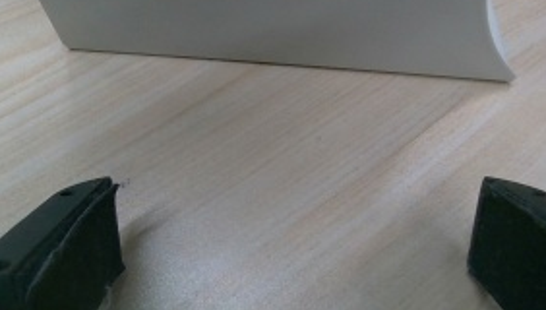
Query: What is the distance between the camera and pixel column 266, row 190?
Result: The camera is 0.113 m from pixel column 266, row 190.
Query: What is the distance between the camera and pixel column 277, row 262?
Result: The camera is 0.103 m from pixel column 277, row 262.
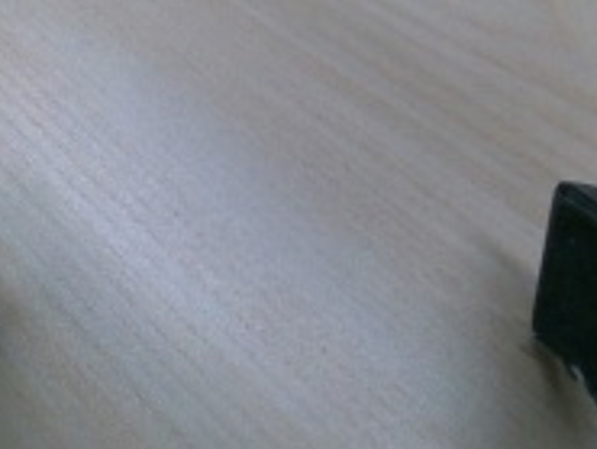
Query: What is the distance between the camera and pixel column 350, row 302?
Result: The camera is 0.107 m from pixel column 350, row 302.
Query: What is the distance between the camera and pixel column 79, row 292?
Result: The camera is 0.102 m from pixel column 79, row 292.
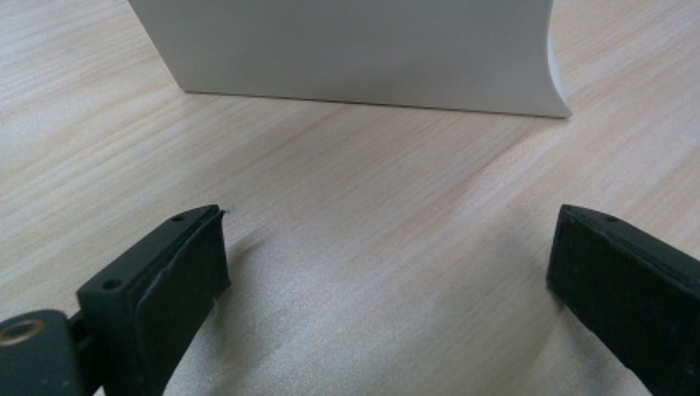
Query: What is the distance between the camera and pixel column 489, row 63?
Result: The camera is 0.113 m from pixel column 489, row 63.
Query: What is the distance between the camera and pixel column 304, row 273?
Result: The camera is 0.104 m from pixel column 304, row 273.
